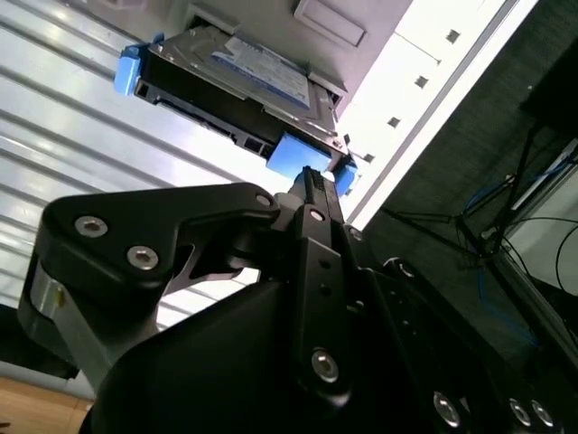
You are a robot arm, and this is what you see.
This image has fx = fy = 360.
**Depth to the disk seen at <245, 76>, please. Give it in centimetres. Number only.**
18.2

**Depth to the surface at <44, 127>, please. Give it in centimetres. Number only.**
32.4

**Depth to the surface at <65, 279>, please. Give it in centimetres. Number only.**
7.2

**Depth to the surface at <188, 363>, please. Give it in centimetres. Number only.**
6.1

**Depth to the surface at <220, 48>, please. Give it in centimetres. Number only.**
20.2

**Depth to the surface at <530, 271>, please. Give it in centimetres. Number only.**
127.9

